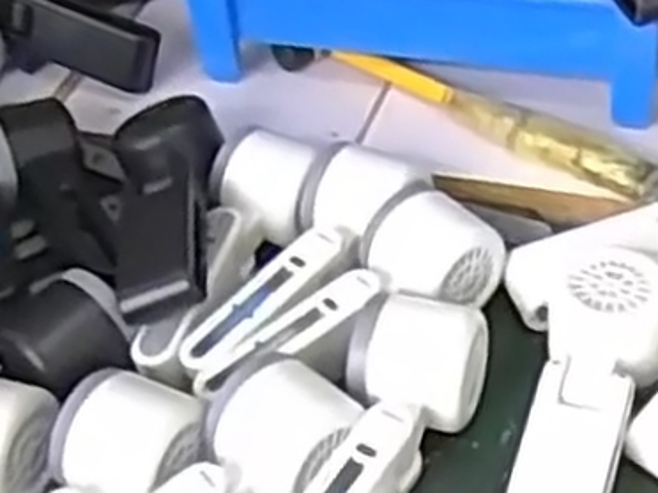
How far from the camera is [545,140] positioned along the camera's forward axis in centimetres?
68.4

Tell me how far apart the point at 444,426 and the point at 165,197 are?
0.195 m

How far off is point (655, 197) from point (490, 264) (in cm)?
9.9

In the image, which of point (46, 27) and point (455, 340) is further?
point (46, 27)

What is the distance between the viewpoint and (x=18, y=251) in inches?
28.41

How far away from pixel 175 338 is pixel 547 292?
0.183 m

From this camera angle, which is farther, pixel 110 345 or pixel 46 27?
pixel 46 27

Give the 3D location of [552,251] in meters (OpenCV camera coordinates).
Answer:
(0.115, 0.003, 0.635)

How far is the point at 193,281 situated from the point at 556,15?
0.263m

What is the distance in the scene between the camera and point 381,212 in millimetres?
646

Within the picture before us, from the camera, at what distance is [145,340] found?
61.6 centimetres

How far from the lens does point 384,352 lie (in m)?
0.571

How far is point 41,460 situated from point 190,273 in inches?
4.29

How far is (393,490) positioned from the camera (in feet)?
1.801

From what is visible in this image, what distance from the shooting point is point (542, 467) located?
53.8 cm

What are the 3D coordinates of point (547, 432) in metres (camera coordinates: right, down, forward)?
(0.096, 0.081, 0.545)

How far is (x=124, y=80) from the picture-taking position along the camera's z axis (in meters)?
0.799

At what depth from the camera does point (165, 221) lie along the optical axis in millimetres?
638

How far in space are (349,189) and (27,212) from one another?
201 mm

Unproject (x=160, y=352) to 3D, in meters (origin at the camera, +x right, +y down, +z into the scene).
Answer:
(-0.081, 0.051, 0.613)
